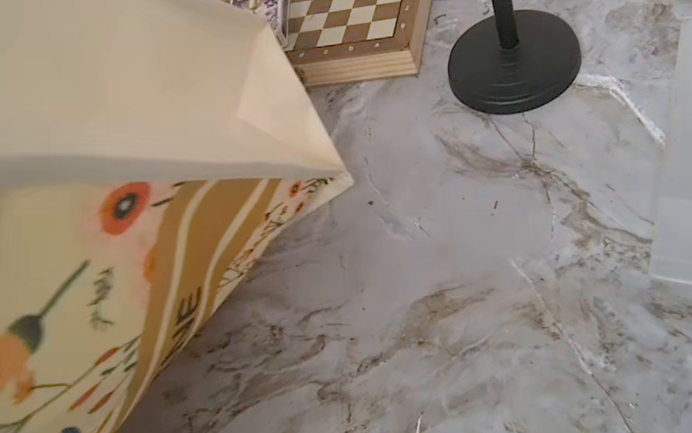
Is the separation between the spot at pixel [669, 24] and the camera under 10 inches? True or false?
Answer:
False.
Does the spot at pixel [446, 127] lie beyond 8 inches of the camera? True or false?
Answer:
True.
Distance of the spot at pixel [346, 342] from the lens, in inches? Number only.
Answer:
15
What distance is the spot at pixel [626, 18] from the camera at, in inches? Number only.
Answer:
18
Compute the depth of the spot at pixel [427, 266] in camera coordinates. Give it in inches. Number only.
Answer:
16
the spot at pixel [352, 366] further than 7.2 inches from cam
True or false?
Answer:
True.
